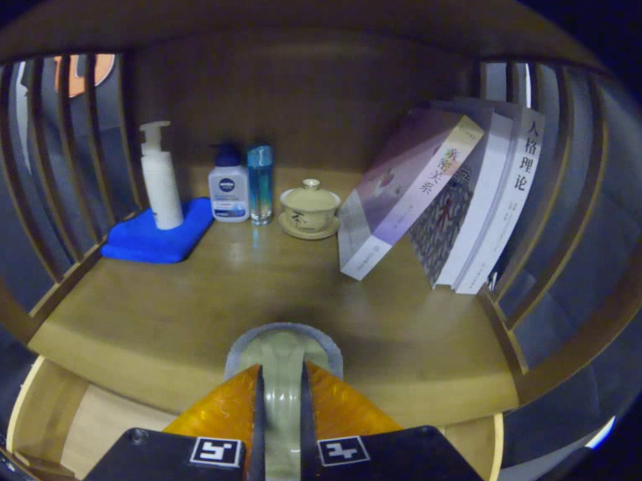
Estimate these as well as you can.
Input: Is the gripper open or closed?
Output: It is closed around a pale greenish object between its orange fingers.
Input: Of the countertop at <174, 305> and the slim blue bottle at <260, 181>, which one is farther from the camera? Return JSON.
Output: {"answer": "slim blue bottle"}
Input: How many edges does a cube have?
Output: A cube has twelve edges.
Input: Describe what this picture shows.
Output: A gripper with orange fingers is in front of a wooden shelf holding a white pump bottle on a folded blue cloth, two smaller bottles, a lidded cream tea bowl and some leaning books.
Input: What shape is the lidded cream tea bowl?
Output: It is round, with a domed lid topped by a small knob.
